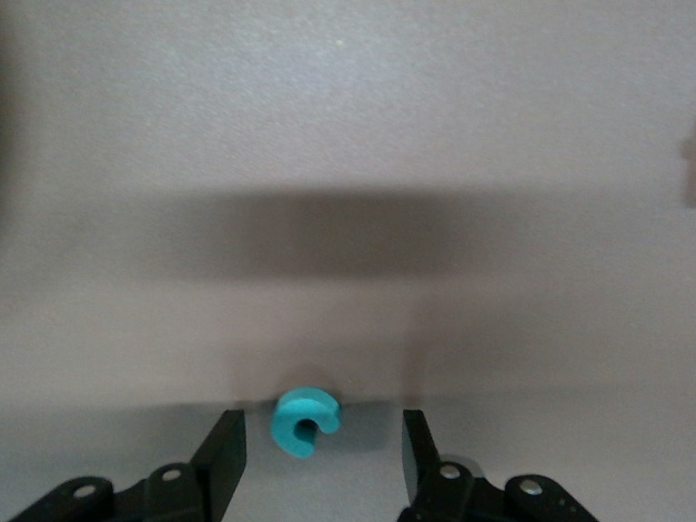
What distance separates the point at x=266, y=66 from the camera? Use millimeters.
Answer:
127
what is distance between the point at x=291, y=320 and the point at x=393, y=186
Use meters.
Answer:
0.057
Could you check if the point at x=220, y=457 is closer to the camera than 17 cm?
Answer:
Yes.
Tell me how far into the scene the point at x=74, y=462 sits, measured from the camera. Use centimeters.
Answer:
16.1
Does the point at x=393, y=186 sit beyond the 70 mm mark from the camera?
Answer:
Yes.
